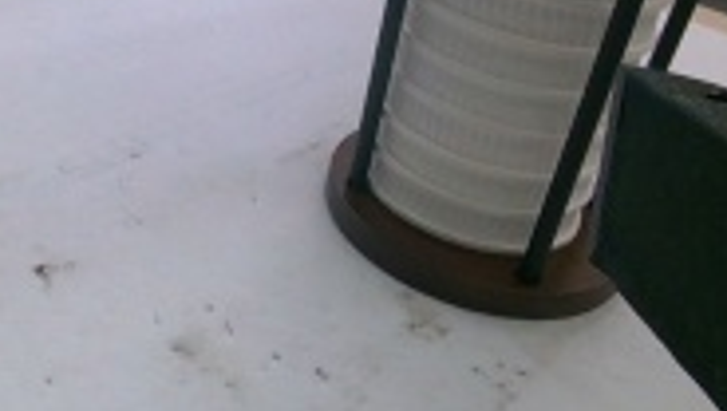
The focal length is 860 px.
[request] Give me the direct distance from the holder at pixel (460,239) to pixel (199,409). Give it in centimetres. Round it.
[reply] 11 centimetres
[request] Along the viewing direction, how far away is pixel (199,409) (centimetres)? Round it.
[reply] 22 centimetres
[request] Looking at this photo, what's the depth of the holder at pixel (460,239) (centimetres)? Round it.
[reply] 29 centimetres
